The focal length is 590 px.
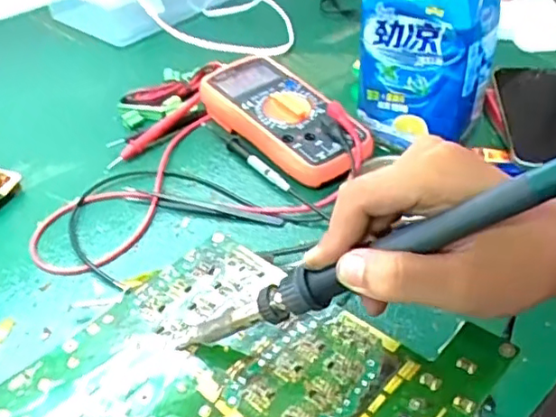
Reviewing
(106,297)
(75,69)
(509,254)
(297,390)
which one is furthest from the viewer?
(75,69)

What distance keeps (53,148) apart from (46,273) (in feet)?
0.98

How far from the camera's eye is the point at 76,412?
0.997ft

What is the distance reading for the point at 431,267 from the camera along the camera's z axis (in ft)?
0.81

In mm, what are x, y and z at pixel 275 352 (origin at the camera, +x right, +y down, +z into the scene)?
(-1, 76, 314)

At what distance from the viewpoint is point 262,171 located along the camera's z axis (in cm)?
51.4

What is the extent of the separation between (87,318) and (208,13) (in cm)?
55.5

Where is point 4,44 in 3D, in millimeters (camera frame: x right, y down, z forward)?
(-348, -208, 754)

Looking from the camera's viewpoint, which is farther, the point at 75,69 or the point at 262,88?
the point at 75,69

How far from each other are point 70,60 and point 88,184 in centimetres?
28.4

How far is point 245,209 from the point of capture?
0.48m

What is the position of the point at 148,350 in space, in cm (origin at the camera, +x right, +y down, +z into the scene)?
(-7.1, 7.8, 32.7)

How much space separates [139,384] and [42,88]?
527 millimetres

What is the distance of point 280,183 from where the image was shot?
50.1 centimetres

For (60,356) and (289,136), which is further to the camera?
(289,136)

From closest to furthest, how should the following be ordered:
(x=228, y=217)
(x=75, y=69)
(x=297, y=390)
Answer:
1. (x=297, y=390)
2. (x=228, y=217)
3. (x=75, y=69)

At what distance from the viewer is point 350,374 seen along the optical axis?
0.972ft

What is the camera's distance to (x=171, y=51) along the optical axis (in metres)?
0.68

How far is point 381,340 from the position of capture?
30.7cm

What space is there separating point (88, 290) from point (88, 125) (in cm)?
31.9

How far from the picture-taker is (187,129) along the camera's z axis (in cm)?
58.0

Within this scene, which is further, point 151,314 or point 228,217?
point 228,217
